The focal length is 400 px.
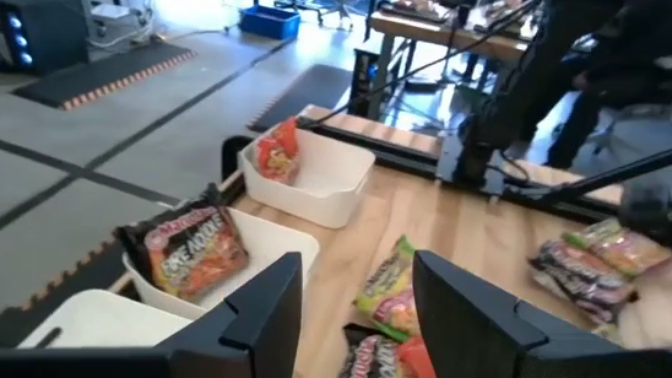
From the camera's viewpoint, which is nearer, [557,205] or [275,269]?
[275,269]

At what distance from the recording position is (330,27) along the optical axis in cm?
514.4

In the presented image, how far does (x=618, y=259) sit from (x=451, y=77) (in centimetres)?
290.3

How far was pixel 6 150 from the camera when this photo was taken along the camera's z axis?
2133 millimetres

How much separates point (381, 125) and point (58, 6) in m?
3.345

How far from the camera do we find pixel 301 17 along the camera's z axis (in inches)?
200.26

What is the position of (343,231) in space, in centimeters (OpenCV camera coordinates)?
(1.2, 6.9, 64.0)

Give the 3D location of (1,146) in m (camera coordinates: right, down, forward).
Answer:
(-1.897, -0.241, 2.161)

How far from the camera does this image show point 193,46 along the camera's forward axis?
13.456 ft

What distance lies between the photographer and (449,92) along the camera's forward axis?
3.205 meters

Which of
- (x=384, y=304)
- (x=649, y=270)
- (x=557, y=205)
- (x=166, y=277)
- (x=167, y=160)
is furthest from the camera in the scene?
(x=167, y=160)

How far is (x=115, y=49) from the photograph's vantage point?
3.727 meters

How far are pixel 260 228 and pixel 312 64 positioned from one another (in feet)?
12.200

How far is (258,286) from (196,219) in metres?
0.433

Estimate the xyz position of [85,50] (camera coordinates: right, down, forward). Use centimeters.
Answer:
(-217.8, -119.8, 336.5)

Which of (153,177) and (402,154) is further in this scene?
(153,177)

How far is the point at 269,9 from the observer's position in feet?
15.936

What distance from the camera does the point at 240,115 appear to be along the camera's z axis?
2.860 metres

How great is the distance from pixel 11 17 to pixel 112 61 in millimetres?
755

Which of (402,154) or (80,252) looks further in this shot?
(80,252)

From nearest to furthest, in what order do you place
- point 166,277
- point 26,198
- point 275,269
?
point 275,269 < point 166,277 < point 26,198

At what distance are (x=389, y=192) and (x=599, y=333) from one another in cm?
38.5

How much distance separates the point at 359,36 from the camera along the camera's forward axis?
16.173 ft
